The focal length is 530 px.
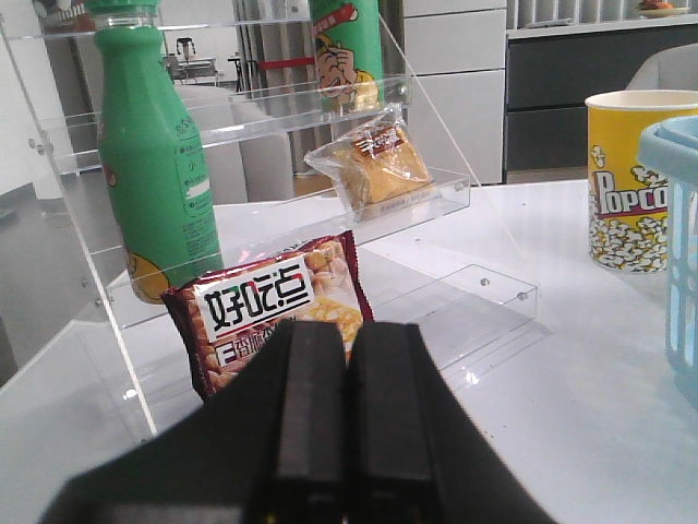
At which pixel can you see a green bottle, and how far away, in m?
[152,164], 0.342 m

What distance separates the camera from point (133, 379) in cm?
32.4

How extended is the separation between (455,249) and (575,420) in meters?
0.327

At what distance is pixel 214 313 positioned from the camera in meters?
0.340

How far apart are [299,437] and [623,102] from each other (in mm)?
611

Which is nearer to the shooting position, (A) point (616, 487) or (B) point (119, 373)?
(A) point (616, 487)

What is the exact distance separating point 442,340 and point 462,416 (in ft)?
1.355

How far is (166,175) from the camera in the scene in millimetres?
348

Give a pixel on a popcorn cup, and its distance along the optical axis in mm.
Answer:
(633, 179), 538 mm

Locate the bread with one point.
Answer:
[375, 164]

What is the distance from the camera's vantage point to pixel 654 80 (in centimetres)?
156.1

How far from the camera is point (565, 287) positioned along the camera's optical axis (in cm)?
56.0

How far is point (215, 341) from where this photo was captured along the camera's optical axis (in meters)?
0.340

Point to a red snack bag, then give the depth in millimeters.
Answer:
(272, 306), 361 millimeters

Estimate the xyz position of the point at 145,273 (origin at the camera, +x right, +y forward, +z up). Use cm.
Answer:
(-13.9, 36.7, -2.4)

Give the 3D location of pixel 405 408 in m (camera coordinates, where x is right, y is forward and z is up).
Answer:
(0.009, 0.084, -0.027)

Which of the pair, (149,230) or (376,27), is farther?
(376,27)

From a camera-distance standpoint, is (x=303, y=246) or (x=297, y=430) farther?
(x=303, y=246)

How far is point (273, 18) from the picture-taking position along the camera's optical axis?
54.2 centimetres

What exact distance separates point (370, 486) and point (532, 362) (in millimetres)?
409

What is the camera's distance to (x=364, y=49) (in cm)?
50.2
